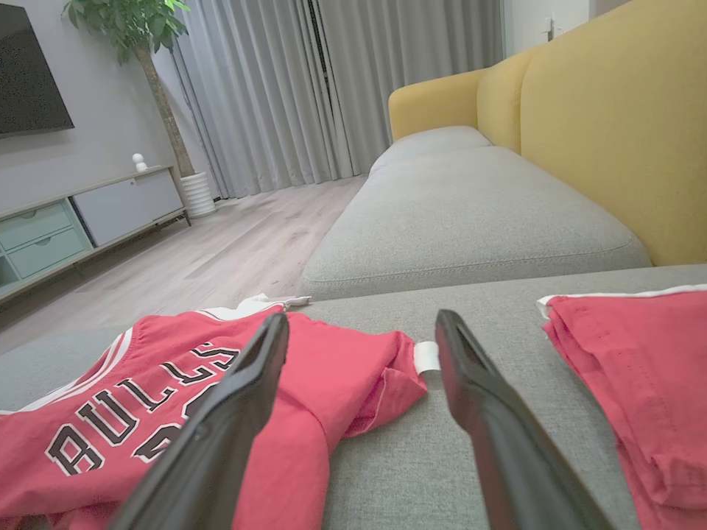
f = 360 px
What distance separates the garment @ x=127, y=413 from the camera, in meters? Depth: 0.28 meters.
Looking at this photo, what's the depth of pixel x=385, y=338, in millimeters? That's 281 millimeters.
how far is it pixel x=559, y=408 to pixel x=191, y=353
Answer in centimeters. Somewhere around 31 centimeters.
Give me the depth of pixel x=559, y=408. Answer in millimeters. Its depth is about 216 millimeters.
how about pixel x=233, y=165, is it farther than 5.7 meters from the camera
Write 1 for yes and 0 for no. 0
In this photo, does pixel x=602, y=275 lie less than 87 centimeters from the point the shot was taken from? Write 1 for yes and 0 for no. 1
